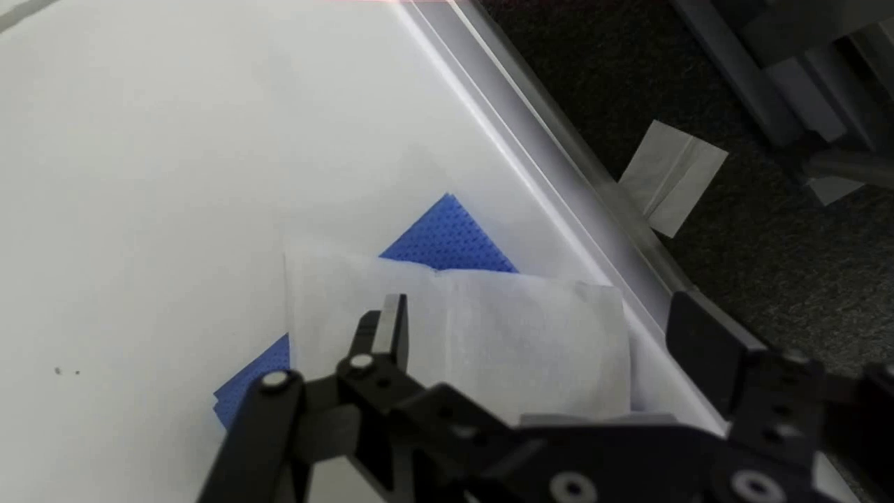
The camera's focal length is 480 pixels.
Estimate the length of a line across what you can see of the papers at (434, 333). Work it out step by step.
True span: about 15.6 cm
Endpoints: (288, 309), (631, 366)
Span in pixels = sqrt((631 - 288)^2 + (366 - 309)^2) = 348 px
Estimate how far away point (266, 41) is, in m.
0.21
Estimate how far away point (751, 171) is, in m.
0.94
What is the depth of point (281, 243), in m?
0.23
